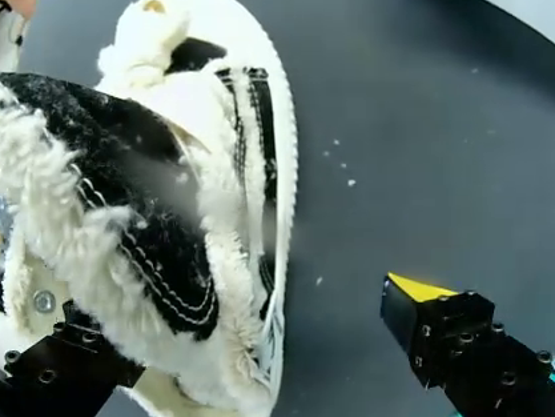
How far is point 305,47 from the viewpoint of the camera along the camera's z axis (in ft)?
0.503

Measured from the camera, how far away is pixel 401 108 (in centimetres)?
15.5

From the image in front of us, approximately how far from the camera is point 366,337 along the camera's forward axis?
6.40 inches

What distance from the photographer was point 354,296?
0.161 metres

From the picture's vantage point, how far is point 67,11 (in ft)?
0.497

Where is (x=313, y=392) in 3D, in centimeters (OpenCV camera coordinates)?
(2.4, 12.8, 16.5)

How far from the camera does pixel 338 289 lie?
16.1 cm

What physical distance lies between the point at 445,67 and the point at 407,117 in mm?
54

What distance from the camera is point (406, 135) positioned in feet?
0.512

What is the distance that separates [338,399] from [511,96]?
0.866ft

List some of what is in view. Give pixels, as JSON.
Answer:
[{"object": "shoe", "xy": [188, 225]}]

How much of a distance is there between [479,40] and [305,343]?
0.258 m

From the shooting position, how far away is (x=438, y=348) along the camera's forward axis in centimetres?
6.4

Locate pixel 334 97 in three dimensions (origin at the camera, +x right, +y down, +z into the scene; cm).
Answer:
(3.4, -6.5, 15.5)

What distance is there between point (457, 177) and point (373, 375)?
0.145 metres
